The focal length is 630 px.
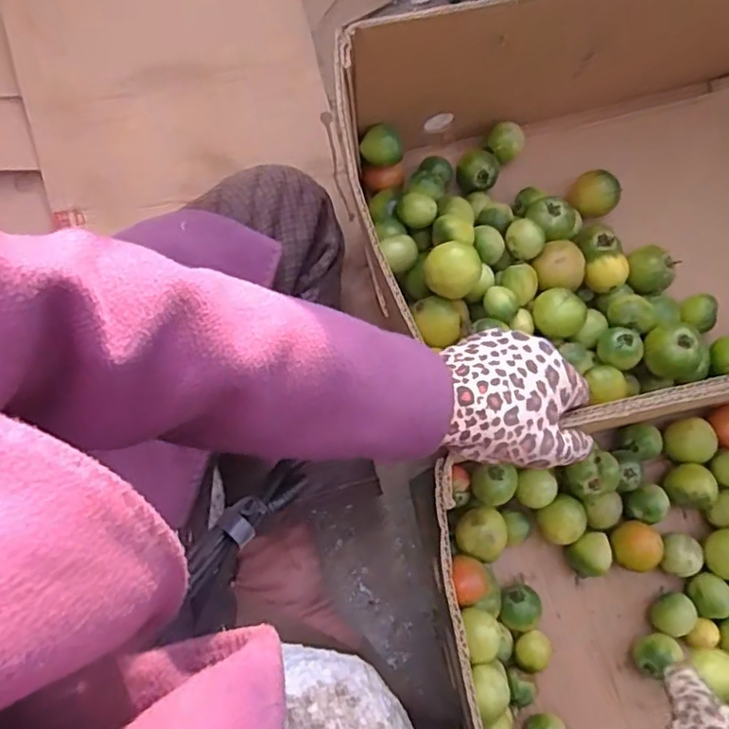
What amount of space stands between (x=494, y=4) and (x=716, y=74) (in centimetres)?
33.8

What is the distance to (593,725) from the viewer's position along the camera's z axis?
0.561 metres

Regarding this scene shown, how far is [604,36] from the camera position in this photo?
551 millimetres

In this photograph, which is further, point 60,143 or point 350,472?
point 60,143

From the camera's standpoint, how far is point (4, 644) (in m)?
0.142

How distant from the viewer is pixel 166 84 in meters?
0.668

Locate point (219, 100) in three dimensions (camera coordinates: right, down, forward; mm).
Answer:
(-154, -281, 673)

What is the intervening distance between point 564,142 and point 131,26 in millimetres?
479

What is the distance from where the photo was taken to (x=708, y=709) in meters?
0.361

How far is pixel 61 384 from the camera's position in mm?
245

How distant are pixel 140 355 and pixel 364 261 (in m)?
0.399

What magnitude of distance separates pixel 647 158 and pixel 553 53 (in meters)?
0.204

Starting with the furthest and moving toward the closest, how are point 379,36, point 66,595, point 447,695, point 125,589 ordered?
1. point 447,695
2. point 379,36
3. point 125,589
4. point 66,595

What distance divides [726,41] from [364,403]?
55.7 centimetres

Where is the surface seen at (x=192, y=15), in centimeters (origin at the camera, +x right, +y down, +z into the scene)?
(-18.6, -37.6, 68.1)

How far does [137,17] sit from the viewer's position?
0.670 m

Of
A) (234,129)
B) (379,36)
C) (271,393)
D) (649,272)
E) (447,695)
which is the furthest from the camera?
(234,129)

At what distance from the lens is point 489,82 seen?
0.585m

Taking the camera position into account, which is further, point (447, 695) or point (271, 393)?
point (447, 695)

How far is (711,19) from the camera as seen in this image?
1.835ft

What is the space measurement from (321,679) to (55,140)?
1.891 ft

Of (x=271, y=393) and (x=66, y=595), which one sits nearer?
(x=66, y=595)

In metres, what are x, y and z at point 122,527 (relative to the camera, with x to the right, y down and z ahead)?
(-0.075, 0.050, 0.195)
